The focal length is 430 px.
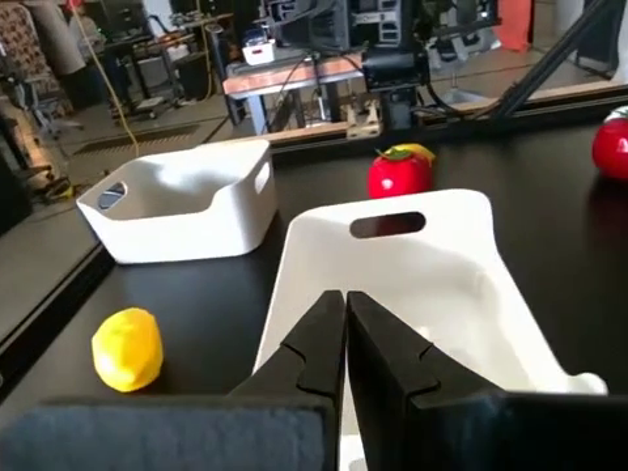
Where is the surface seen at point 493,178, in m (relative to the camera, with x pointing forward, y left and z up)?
(0.491, -0.208, 0.066)

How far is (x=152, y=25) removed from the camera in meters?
4.416

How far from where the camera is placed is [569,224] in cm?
38.3

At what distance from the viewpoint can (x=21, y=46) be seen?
149.71 inches

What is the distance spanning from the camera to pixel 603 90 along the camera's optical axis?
628mm

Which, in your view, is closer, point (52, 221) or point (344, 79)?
point (344, 79)

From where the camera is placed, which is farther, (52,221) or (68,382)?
(52,221)

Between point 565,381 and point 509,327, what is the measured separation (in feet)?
0.256

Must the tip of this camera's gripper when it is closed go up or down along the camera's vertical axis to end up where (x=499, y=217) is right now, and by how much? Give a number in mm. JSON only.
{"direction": "up", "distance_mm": 37}

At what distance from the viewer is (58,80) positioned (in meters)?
4.196

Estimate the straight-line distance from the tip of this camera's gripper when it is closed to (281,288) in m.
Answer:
0.148

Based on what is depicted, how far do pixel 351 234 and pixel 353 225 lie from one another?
24 mm

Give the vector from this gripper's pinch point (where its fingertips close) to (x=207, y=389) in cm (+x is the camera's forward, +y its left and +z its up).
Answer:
(18.5, 8.4, -8.8)

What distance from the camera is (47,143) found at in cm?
401.7

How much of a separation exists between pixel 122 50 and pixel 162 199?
15.681 ft

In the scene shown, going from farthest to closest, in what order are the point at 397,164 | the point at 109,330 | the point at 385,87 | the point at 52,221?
the point at 52,221, the point at 385,87, the point at 397,164, the point at 109,330

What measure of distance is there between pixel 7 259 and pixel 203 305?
9.709 ft

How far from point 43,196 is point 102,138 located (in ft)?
3.879

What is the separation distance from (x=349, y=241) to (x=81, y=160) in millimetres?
4343

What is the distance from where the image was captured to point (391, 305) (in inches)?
13.05

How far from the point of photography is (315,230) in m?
0.323

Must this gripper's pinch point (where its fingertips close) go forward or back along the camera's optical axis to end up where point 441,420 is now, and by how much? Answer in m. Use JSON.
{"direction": "back", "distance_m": 0.061}

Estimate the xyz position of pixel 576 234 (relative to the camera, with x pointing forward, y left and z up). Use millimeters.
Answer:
(368, -228, 1)

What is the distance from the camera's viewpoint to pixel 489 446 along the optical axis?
0.038 meters

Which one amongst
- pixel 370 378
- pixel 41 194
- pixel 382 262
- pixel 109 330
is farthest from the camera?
pixel 41 194

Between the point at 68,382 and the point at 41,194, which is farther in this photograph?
the point at 41,194

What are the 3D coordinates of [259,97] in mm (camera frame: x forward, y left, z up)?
(1722, 221, 560)
